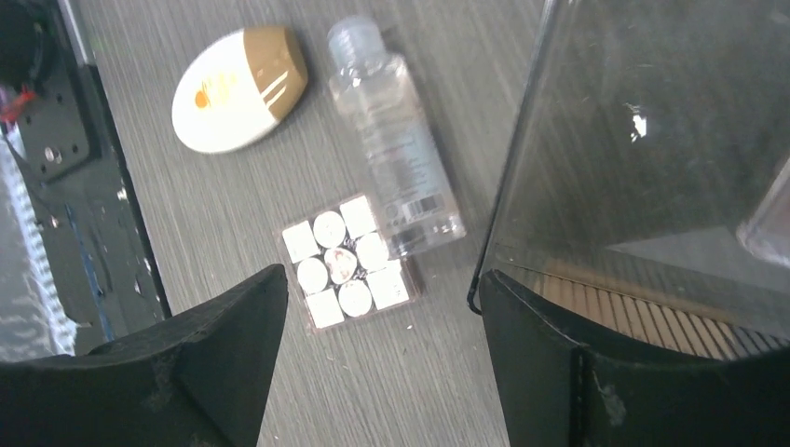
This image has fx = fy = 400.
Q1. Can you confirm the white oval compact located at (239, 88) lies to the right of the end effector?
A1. No

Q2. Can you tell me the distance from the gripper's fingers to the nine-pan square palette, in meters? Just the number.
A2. 0.085

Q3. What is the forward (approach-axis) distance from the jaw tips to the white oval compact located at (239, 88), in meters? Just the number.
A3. 0.119

